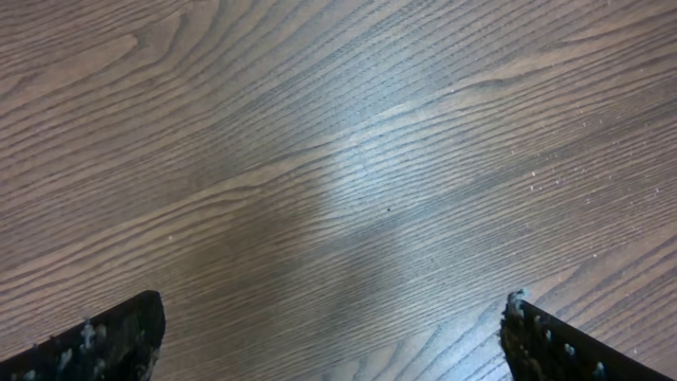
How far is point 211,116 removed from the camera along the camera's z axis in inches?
9.71

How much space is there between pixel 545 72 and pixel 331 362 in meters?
0.269

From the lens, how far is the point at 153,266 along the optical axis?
250 mm

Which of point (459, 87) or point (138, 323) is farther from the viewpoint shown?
point (459, 87)

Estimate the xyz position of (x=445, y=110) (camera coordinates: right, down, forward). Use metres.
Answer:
(0.078, -0.059, 0.252)

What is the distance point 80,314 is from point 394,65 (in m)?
0.293

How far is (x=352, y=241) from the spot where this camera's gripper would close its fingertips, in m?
0.159

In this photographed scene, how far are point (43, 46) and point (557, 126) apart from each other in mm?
377

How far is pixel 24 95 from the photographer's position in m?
0.242

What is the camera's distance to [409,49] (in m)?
0.249

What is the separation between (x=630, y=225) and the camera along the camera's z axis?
261 mm

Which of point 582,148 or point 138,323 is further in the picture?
point 582,148

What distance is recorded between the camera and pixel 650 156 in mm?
259

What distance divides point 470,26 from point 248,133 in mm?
180

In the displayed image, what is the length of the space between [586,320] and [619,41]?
0.213 metres

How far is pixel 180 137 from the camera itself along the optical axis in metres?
0.246

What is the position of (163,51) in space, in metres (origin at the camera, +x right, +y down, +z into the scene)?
(-0.126, -0.100, 0.243)

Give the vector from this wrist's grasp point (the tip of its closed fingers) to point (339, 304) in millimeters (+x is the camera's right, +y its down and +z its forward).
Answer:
(0, 50, 161)

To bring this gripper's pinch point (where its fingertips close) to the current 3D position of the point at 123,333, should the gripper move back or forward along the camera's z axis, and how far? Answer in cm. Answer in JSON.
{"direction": "back", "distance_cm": 1.8}

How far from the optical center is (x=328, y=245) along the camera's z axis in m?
0.254

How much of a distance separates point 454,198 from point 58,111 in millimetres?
293

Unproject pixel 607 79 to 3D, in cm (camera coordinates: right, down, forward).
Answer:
(20.1, -8.4, 25.6)

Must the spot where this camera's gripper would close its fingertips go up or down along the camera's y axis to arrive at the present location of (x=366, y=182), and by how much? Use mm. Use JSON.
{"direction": "up", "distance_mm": 40}

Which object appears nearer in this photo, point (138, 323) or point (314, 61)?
point (138, 323)

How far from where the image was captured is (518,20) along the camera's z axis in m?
0.251
